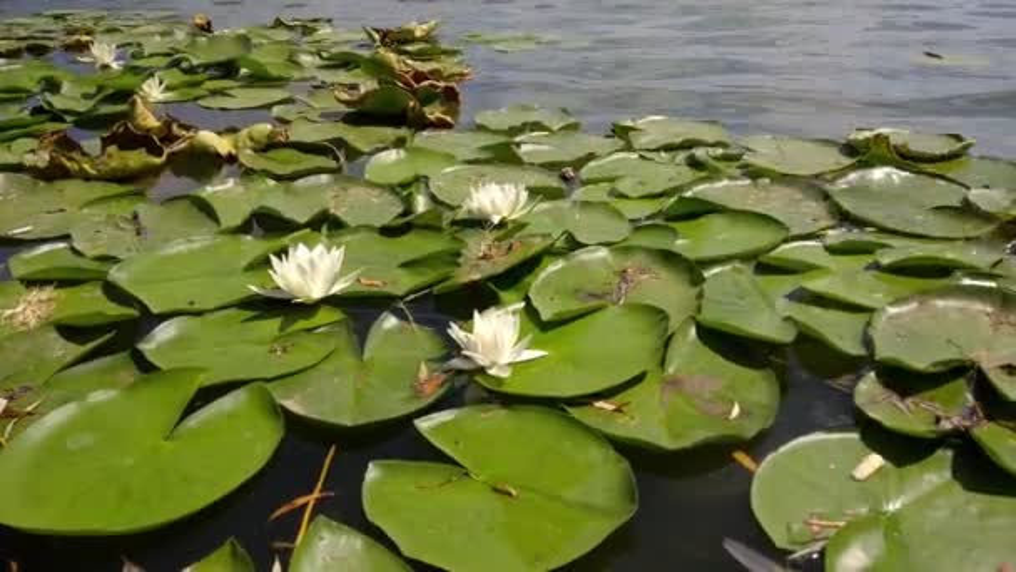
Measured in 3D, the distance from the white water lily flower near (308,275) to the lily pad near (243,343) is 10.4 centimetres.
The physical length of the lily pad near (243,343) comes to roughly 21.0 centimetres.
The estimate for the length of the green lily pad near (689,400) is 19.8 centimetres.
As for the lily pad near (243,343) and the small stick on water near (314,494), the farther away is the lily pad.
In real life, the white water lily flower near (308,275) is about 12.4 centimetres long.
